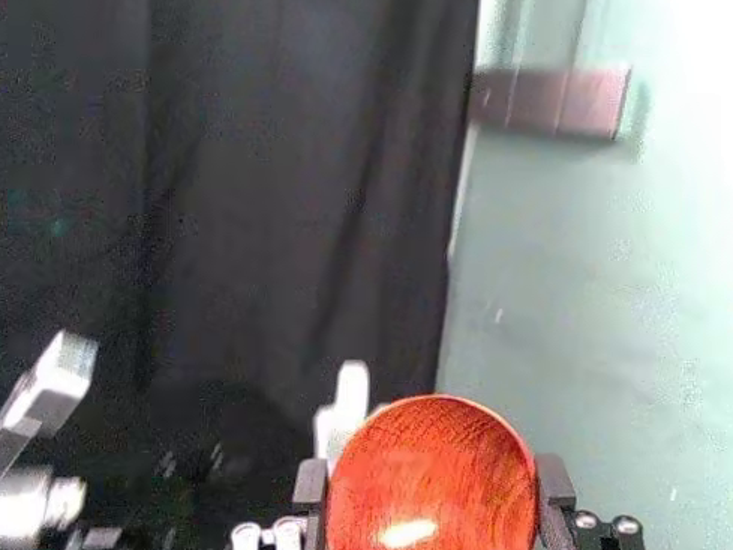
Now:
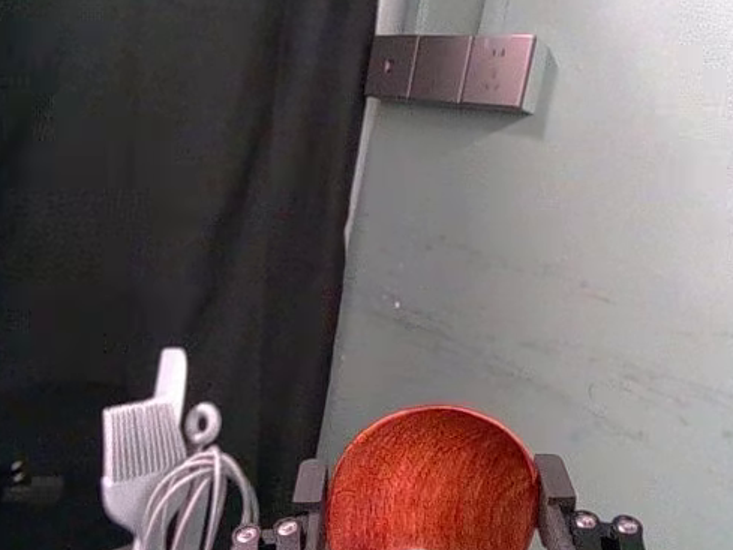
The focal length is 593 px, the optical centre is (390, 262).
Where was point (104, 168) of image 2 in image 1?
[245, 198]
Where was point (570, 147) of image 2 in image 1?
[663, 170]
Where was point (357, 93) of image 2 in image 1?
[460, 122]
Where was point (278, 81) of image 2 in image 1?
[389, 115]
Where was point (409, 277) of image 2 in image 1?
[510, 289]
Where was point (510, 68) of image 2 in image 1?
[605, 98]
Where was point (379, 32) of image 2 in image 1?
[480, 65]
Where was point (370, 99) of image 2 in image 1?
[472, 127]
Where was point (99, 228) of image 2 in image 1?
[241, 248]
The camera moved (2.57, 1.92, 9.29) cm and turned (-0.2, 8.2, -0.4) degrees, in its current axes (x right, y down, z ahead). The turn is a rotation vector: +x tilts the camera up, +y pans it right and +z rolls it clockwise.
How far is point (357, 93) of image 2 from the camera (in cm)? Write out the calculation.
Same point in image 1: (460, 122)
Lens distortion: small
Without the rotation = (460, 122) rotated by (0.2, -8.2, 0.4) degrees = (376, 121)
Shift in y = 121 - 93 = 28 px
Pixels from centre = 121 - 262 = -141 px
Depth = (focal length · move down - pixels from centre · move ahead) / shift = (593 · 1.92 - (-141) · 9.29) / 28 = (1138.56 - (-1309.89)) / 28 = 2448.45 / 28 = 87.4 cm
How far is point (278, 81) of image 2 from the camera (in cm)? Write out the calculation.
Same point in image 1: (389, 115)
Lens distortion: small
Without the rotation = (389, 115) rotated by (0.2, -8.2, 0.4) degrees = (305, 111)
Shift in y = 111 - 81 = 30 px
Pixels from centre = 111 - 262 = -151 px
Depth = (focal length · move down - pixels from centre · move ahead) / shift = (593 · 1.92 - (-151) · 9.29) / 30 = (1138.56 - (-1402.79)) / 30 = 2541.35 / 30 = 84.7 cm
